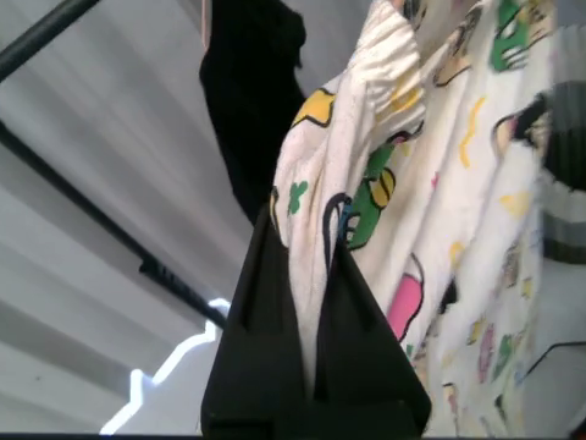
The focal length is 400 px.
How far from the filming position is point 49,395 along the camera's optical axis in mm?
1232

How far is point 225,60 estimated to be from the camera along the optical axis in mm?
563

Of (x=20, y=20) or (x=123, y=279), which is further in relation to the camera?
(x=123, y=279)

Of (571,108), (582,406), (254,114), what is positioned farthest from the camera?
(571,108)

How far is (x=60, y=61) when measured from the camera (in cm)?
84.4

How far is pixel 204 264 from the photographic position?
1.386 metres

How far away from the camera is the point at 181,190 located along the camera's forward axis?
3.964 ft

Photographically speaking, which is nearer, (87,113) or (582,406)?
(582,406)

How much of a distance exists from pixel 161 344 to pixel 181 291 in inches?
30.43

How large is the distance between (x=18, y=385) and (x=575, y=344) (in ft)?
4.796

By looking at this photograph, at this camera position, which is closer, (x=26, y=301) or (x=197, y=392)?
(x=26, y=301)

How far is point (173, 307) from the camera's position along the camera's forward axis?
1.373 m

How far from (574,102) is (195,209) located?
1.136 metres

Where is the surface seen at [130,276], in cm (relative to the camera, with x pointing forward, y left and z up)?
(122.0, 52.2, -18.2)

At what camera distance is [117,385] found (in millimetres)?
1390

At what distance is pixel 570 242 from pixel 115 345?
1.366 m

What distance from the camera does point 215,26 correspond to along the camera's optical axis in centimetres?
55.5

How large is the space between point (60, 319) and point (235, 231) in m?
0.621

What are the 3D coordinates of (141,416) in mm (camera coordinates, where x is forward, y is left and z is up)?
(1352, 541, -697)

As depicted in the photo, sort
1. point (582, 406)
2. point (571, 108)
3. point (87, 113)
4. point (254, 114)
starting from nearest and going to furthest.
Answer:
point (254, 114), point (582, 406), point (87, 113), point (571, 108)

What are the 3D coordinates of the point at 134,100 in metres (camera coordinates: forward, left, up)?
(1.005, 0.416, 0.313)

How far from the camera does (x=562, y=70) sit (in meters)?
1.110

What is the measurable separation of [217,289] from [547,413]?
1.016 meters
